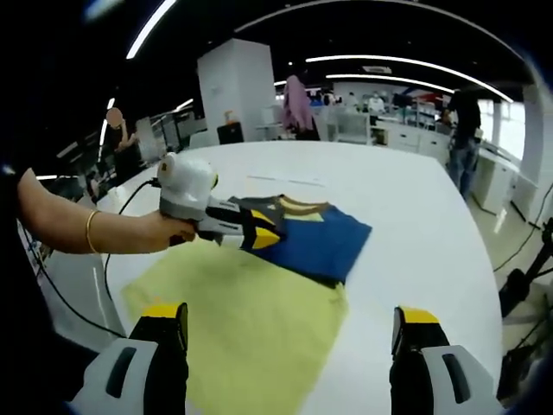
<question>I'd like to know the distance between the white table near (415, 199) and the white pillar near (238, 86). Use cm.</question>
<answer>around 304.1 centimeters</answer>
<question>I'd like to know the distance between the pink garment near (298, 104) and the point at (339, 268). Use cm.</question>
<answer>around 184.6 centimeters</answer>
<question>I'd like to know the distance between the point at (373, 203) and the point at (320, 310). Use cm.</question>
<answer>around 30.1 centimeters</answer>
